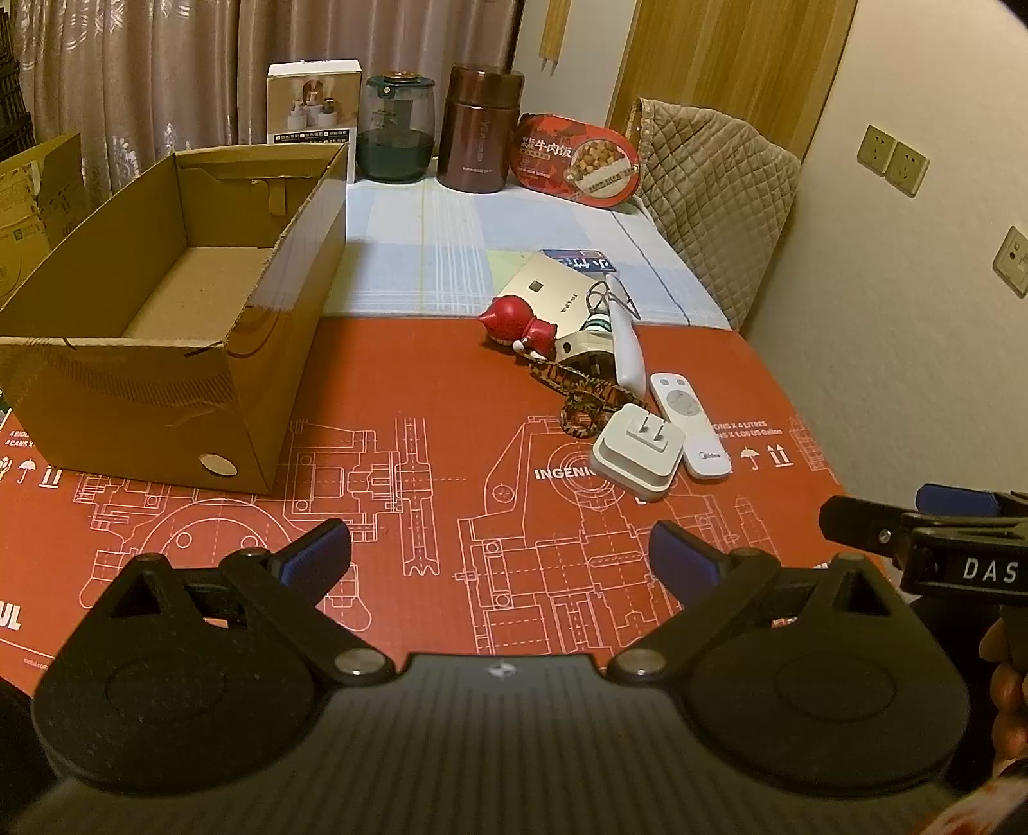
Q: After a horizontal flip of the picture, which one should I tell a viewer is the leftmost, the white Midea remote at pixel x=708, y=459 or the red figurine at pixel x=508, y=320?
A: the white Midea remote
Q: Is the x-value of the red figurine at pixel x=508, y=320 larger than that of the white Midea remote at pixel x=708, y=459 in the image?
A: no
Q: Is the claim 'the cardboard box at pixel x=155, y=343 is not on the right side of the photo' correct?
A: yes
